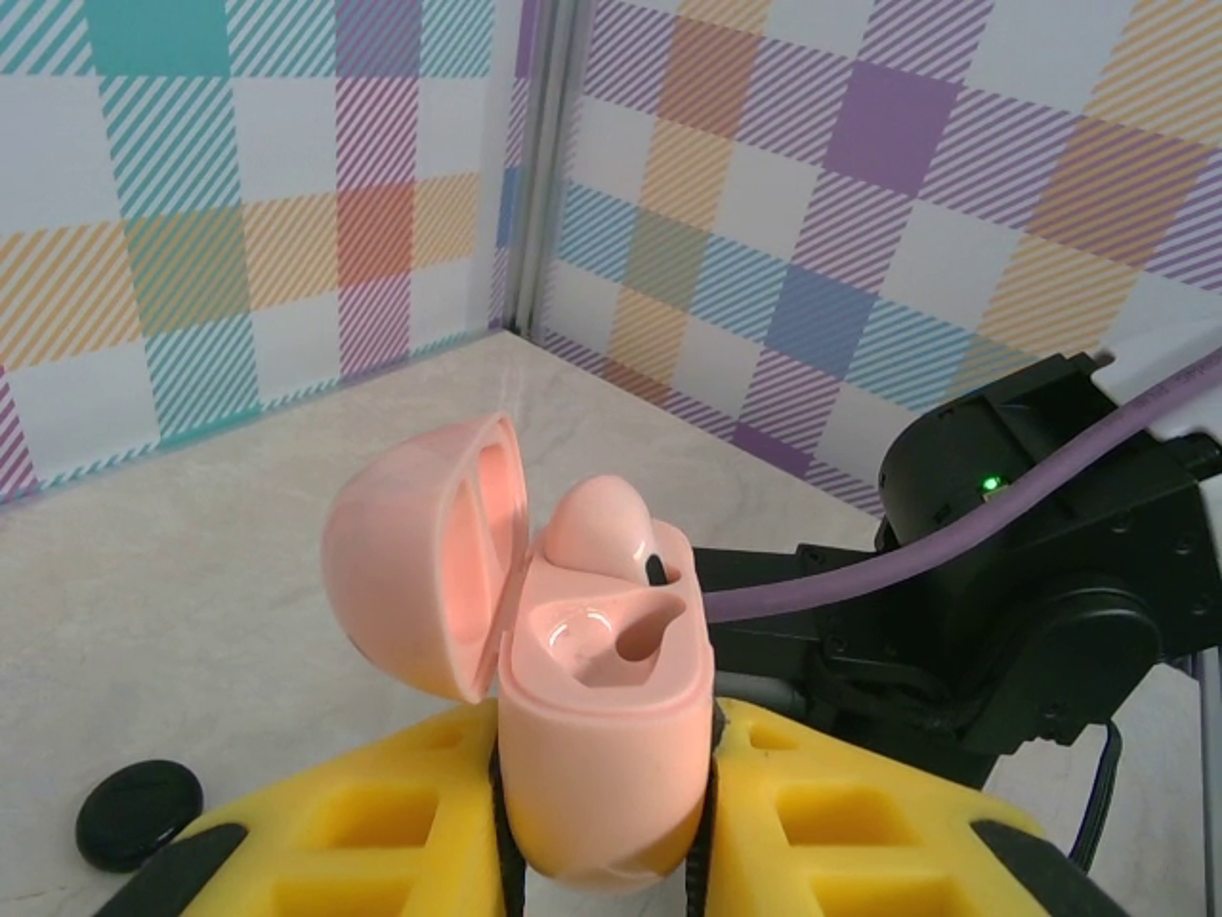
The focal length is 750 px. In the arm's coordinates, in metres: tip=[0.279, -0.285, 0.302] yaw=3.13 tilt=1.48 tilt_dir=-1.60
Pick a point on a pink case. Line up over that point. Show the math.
Pink case: pixel (608, 812)
Spot straight below the gripper: (606, 744)
Error right in the picture ≈ -0.003 m
Error up in the picture ≈ -0.020 m
Picture right, in the arm's axes = (cos(yaw), sin(yaw)) = (cos(3.13), sin(3.13)) = (-1.000, 0.012)
Picture up, in the arm's axes = (-sin(yaw), cos(yaw)) = (-0.012, -1.000)
Move = error right * picture right + error up * picture up = -0.003 * (-1.000, 0.012) + (-0.020) * (-0.012, -1.000) = (0.003, 0.020) m
New position = tip + move = (0.279, -0.285) + (0.003, 0.020) = (0.282, -0.265) m
Distance to move = sqrt(0.003^2 + 0.020^2) = 0.02022 m
Lined up to begin with (within 0.02 m)? 0.02022 >= 0.02, so no
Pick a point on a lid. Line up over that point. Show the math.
Lid: pixel (424, 554)
Spot straight below the gripper: (606, 744)
Error right in the picture ≈ -0.023 m
Error up in the picture ≈ -0.008 m (as if seen from straight overhead; perspective puts the point's pixel above the landing spot)
Picture right, in the arm's axes = (cos(yaw), sin(yaw)) = (cos(3.13), sin(3.13)) = (-1.000, 0.012)
Picture up, in the arm's axes = (-sin(yaw), cos(yaw)) = (-0.012, -1.000)
Move = error right * picture right + error up * picture up = -0.023 * (-1.000, 0.012) + (-0.008) * (-0.012, -1.000) = (0.023, 0.008) m
New position = tip + move = (0.279, -0.285) + (0.023, 0.008) = (0.302, -0.277) m
Distance to move = sqrt(0.023^2 + 0.008^2) = 0.024 m
Lined up to begin with (within 0.02 m)? 0.024 >= 0.02, so no
